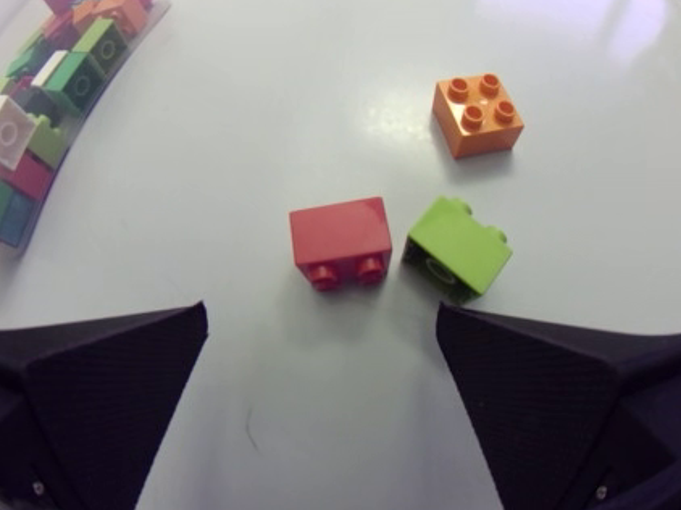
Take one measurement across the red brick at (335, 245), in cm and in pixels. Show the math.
Actual size ≈ 3.2 cm
Endpoints: (292, 252), (390, 238)
Apparent size = √((390 - 292)² + (252 - 238)²) = 99 px
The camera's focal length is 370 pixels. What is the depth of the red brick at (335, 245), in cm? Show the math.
Depth = focal length × actual size / apparent size = 370 × 3.2 / 99 = 12.0 cm
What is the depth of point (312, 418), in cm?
12.6
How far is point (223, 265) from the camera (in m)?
0.153
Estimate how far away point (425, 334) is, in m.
0.132
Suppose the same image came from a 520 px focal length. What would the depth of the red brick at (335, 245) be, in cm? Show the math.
Depth = focal length × actual size / apparent size = 520 × 3.2 / 99 = 16.8 cm
